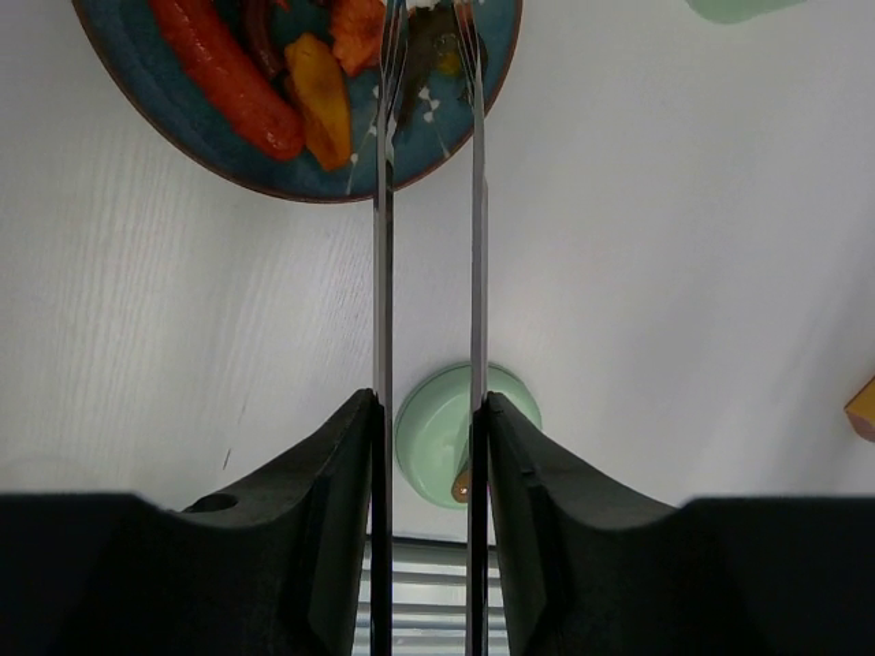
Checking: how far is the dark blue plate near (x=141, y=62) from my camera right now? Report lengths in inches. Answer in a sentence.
In this image, the depth of the dark blue plate is roughly 9.6 inches.
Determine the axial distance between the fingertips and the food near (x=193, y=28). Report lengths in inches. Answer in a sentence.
Looking down the gripper's axis, the fingertips are behind the food near (x=193, y=28) by 6.9 inches.
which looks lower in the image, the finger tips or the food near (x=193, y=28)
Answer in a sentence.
The finger tips are lower in the image.
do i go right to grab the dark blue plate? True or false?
false
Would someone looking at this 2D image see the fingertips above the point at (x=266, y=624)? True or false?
True.
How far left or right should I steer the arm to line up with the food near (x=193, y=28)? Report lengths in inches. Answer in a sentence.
The lateral move that lines the hand up with the food near (x=193, y=28) is 4.3 inches to the left.
